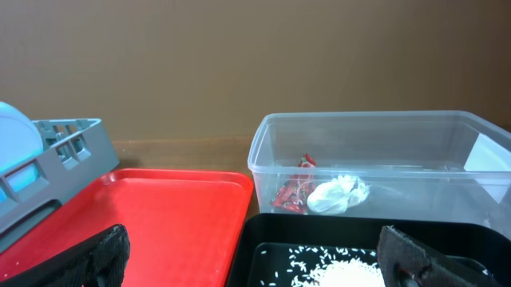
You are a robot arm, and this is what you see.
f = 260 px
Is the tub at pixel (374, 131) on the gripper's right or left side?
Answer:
right
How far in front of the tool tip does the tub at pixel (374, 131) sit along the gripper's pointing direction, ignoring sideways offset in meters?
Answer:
0.322 meters
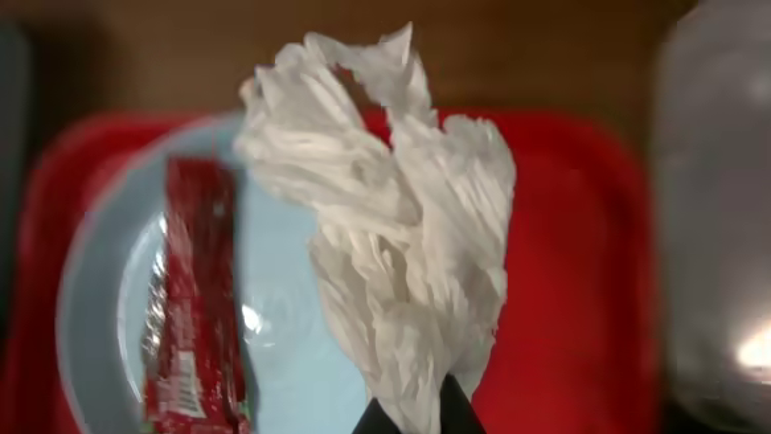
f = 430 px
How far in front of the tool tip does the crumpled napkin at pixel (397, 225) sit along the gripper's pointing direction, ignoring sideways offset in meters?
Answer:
0.023 meters
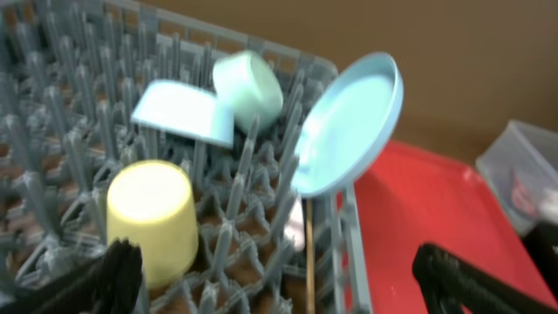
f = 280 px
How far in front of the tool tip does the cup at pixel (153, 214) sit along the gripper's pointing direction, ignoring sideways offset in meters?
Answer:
0.083 meters
